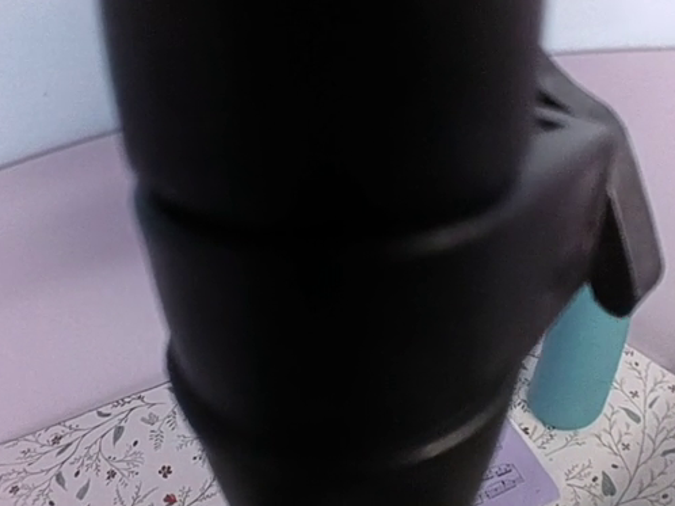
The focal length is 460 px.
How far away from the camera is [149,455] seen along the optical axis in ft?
1.609

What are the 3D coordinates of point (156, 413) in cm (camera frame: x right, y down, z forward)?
(-23.5, 20.8, 54.7)

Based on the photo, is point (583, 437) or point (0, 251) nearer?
point (0, 251)

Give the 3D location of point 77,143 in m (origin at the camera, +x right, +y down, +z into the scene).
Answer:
(-0.273, -0.112, 0.425)

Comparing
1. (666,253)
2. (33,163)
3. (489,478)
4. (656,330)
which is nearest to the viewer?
(33,163)

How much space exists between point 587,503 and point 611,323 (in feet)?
0.644

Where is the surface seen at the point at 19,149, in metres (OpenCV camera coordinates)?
(-0.327, -0.102, 0.391)

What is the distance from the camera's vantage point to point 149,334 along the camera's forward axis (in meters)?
0.564

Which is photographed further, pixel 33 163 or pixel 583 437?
pixel 583 437

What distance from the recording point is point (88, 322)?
1.674 ft

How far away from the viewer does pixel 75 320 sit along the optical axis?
0.500 metres

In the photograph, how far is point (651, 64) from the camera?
0.445 metres

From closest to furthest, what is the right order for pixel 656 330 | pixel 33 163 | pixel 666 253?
pixel 33 163 → pixel 666 253 → pixel 656 330

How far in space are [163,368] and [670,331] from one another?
0.712 metres

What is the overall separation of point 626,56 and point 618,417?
45.2 centimetres

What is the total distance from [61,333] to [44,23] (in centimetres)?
35.3

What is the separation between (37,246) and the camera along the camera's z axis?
44.1 cm

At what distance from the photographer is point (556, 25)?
0.545 meters

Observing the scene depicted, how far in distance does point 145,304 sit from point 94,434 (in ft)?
0.621

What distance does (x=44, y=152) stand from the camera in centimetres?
40.8

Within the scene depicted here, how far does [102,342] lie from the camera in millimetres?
531

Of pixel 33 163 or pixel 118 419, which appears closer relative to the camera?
pixel 33 163

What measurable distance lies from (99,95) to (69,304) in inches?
9.64
